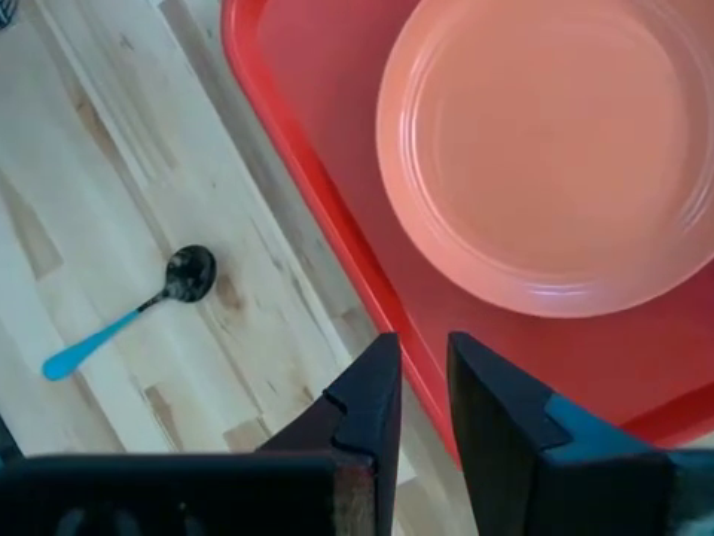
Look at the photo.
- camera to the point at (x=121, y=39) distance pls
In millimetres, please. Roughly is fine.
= 392
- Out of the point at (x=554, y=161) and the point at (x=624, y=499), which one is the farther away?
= point at (x=554, y=161)
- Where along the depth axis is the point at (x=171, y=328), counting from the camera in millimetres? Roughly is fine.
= 411
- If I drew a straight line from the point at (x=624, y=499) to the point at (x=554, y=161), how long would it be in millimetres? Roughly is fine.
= 329
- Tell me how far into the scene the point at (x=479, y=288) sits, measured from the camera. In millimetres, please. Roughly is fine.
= 324
